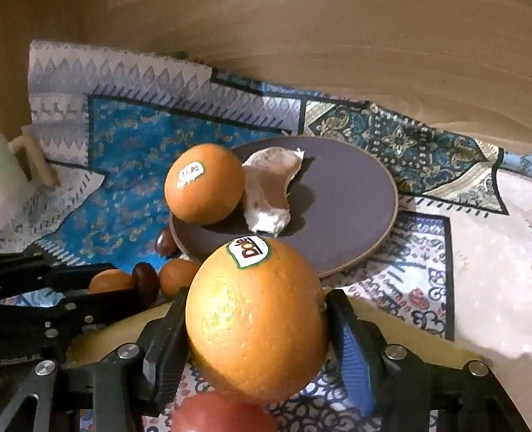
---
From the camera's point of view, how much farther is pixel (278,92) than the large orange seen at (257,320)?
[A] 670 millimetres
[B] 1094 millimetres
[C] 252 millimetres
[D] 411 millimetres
C
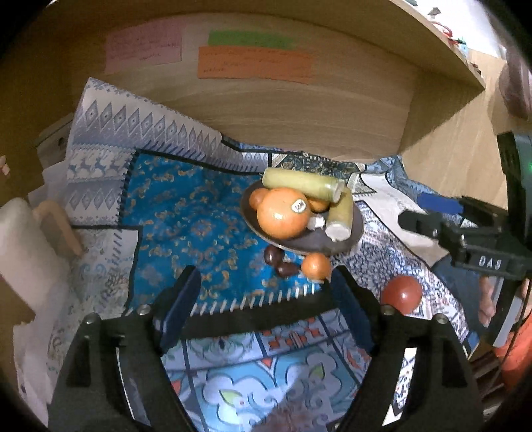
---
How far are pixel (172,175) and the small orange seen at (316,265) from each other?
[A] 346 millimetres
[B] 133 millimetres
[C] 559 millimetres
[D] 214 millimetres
D
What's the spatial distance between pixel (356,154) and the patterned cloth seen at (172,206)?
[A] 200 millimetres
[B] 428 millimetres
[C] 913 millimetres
B
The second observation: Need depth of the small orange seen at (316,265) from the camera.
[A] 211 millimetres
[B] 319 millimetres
A
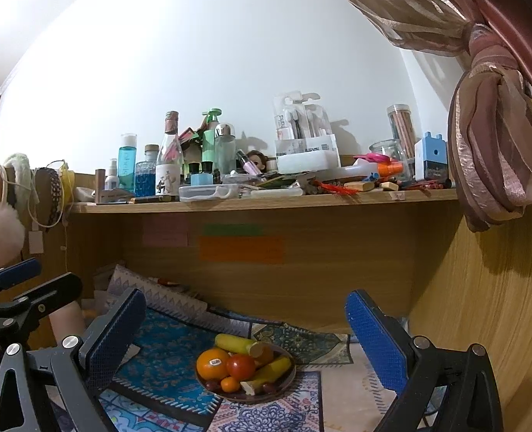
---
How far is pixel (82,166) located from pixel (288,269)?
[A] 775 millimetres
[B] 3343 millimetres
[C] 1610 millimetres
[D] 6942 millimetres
A
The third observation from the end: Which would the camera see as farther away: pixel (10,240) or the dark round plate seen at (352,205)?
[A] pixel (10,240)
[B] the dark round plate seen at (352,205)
A
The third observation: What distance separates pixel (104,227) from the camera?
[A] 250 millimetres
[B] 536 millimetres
B
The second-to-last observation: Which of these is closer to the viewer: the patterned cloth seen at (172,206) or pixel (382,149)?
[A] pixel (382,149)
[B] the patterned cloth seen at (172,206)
B
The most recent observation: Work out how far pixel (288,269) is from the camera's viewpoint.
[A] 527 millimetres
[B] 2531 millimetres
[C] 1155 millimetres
A
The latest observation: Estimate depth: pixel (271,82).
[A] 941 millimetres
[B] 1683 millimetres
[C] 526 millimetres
C
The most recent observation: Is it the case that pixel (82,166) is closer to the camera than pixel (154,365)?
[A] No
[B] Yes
A
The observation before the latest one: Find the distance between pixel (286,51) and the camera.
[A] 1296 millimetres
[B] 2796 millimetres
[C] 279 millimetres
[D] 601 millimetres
C
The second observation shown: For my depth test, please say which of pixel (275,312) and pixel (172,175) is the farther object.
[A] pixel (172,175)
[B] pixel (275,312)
A
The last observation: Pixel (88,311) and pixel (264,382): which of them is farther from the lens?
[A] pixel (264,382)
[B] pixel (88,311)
B
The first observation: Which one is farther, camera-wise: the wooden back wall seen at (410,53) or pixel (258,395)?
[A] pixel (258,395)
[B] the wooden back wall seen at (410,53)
B
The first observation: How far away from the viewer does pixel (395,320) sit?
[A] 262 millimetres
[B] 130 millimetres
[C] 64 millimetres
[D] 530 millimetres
B
